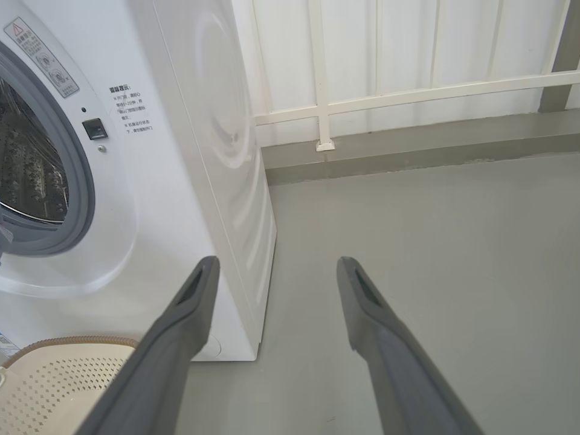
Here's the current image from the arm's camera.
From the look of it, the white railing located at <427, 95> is 41 in from the camera.
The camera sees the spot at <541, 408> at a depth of 16 in.
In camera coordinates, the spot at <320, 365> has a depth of 20 in.
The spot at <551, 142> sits 40 in from the camera.
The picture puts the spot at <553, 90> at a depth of 45 in.
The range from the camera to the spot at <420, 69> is 40 in.
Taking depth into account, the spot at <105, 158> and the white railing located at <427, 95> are 42 in apart.
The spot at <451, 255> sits 28 in from the camera.
